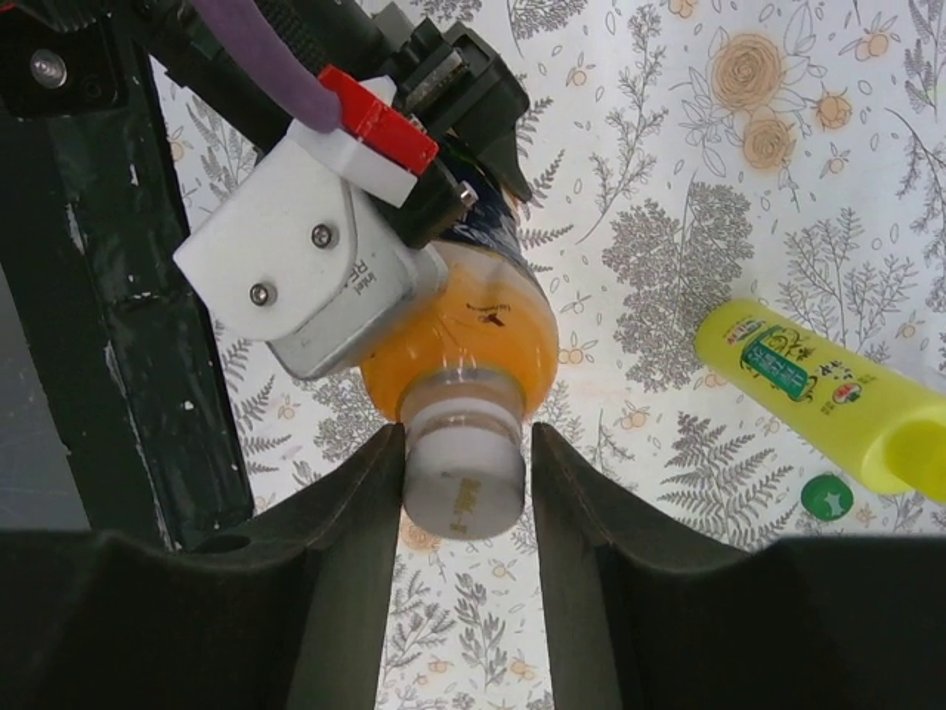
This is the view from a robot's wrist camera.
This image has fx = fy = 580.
Taking x as the pixel column, increasing rightward, which object would argmin over x return: the white cap seen at <464, 477> or the yellow bottle seen at <868, 417>?
Answer: the white cap
To increase the gap between the yellow bottle seen at <868, 417> and the white cap seen at <464, 477> by moving only the yellow bottle seen at <868, 417>, do I sweep it right or left in the image?
Answer: right
